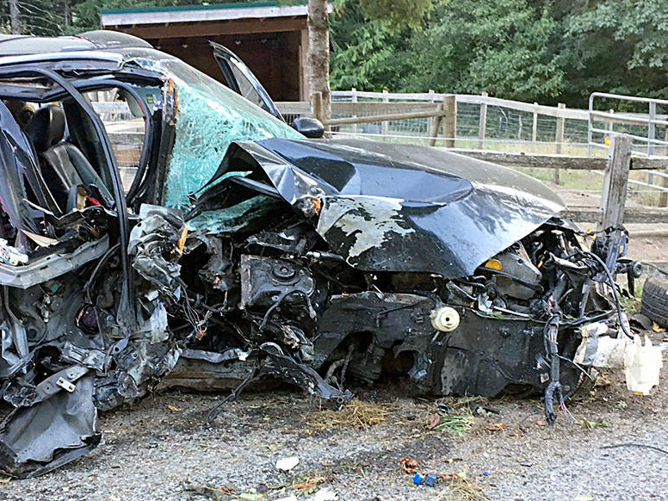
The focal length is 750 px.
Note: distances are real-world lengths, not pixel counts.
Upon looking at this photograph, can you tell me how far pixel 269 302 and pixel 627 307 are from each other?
3478mm

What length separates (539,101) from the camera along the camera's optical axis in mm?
26315

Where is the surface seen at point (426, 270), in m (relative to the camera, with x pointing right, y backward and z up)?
(0.43, -3.57, -0.10)

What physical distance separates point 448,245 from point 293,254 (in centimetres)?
74

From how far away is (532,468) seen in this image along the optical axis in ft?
11.6

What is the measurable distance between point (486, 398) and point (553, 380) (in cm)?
46

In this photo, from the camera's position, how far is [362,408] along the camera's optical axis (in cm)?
408

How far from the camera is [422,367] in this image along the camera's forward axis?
3.99 metres

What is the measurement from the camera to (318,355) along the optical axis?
12.6ft

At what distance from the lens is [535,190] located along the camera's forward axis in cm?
451

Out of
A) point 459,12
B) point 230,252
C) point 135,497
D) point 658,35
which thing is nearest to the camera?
point 135,497

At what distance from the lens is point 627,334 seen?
13.0 ft

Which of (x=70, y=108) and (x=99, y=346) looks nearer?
(x=99, y=346)

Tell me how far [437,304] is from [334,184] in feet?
2.53

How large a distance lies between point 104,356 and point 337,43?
90.2ft

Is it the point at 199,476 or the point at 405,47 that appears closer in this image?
the point at 199,476

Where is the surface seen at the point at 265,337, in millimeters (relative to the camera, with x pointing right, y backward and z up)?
(-354, -3844, -447)

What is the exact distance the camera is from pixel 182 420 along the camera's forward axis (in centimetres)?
401

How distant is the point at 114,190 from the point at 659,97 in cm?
2355

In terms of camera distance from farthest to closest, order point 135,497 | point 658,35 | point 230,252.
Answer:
point 658,35 → point 230,252 → point 135,497

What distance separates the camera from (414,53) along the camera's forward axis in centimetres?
2895

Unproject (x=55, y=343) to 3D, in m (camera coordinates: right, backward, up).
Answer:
(-1.38, -3.63, -0.46)

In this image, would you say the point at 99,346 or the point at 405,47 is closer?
the point at 99,346
